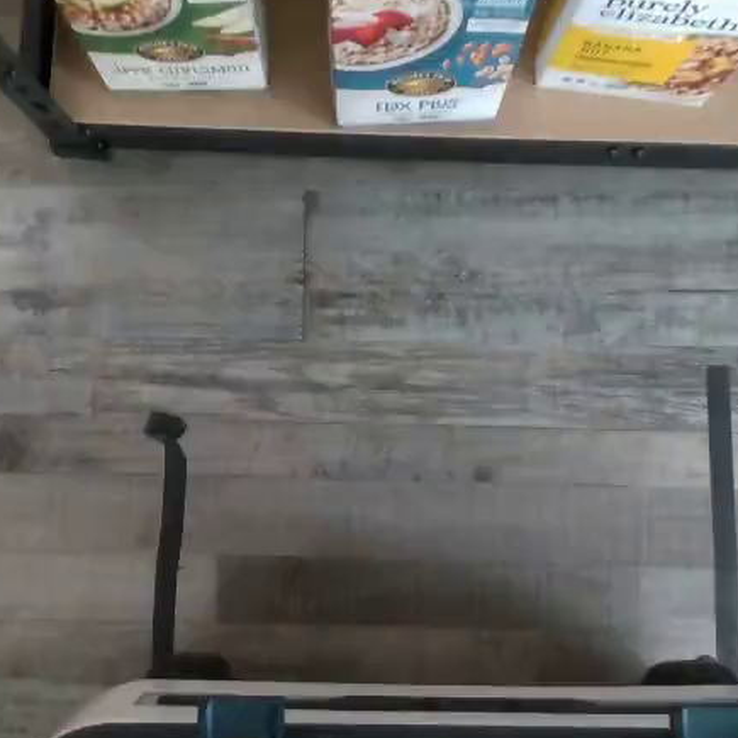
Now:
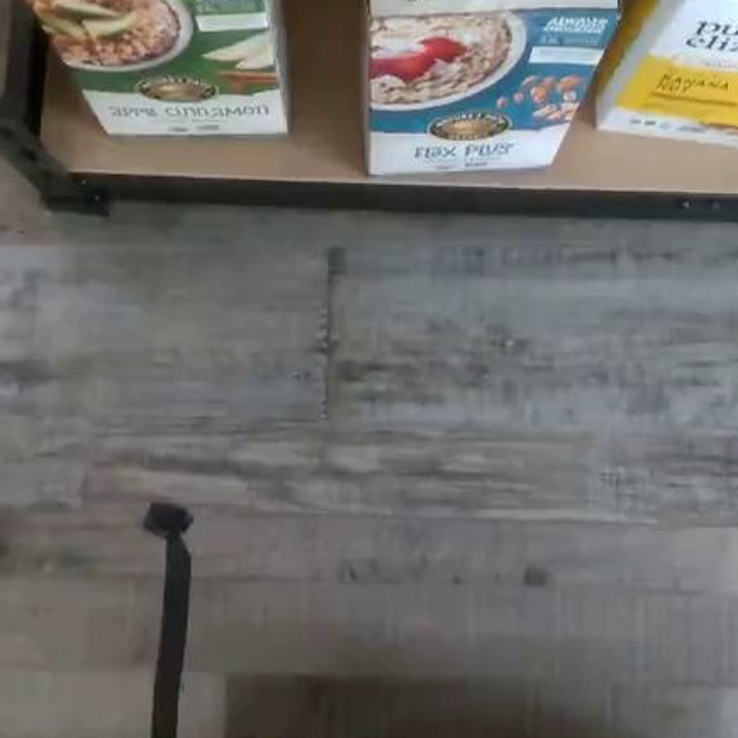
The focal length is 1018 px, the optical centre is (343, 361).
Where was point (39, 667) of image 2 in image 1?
[57, 552]
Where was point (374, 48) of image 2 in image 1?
[335, 19]
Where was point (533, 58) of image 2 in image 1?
[470, 27]
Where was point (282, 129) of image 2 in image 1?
[261, 85]
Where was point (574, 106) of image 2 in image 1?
[509, 67]
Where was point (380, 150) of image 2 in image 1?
[346, 104]
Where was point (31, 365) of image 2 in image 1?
[44, 293]
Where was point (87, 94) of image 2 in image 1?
[91, 55]
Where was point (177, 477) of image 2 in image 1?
[173, 391]
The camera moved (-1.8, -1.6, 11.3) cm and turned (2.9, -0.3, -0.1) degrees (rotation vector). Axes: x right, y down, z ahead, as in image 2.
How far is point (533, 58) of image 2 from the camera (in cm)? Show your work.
Same point in image 1: (470, 27)
Lens distortion: small
Without the rotation = (470, 27) rotated by (-2.9, 0.3, 0.1) degrees = (474, 83)
Shift in x = 474 − 533 = -59 px
Pixels from centre = 474 − 343 = 131 px
Depth = (focal length × move right − pixels from centre × move ahead) ÷ shift = (1018 × (-1.8) − 131 × 11.3) ÷ (-59) = (-1832.4 − 1480.3) ÷ (-59) = -3312.7 ÷ (-59) = 56.1 cm
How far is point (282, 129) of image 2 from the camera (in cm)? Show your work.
Same point in image 1: (261, 85)
Lens distortion: small
Without the rotation = (261, 85) rotated by (-2.9, 0.3, 0.1) degrees = (268, 140)
Shift in x = 268 − 282 = -14 px
Pixels from centre = 268 − 343 = -75 px
Depth = (focal length × move right − pixels from centre × move ahead) ÷ shift = (1018 × (-1.8) − (-75) × 11.3) ÷ (-14) = (-1832.4 − (-847.5)) ÷ (-14) = -984.9 ÷ (-14) = 70.3 cm
